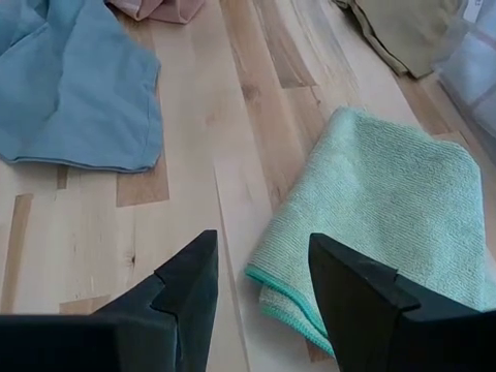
**If the light green towel @ <385, 194> stays put, which way does the white tag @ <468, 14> go to reach it, right or left?
A) right B) left**
B

**Based on this photo, does the grey towel @ <57, 75> appear right of the end effector?
A) Yes B) No**
B

**Which direction in the image, down or up, should the grey towel @ <57, 75> be moved toward the light green towel @ <385, 194>?
A) up B) down**
B

**To reach the grey towel @ <57, 75>, which vertical direction in the picture must the white tag travel?
A) up B) down**
B

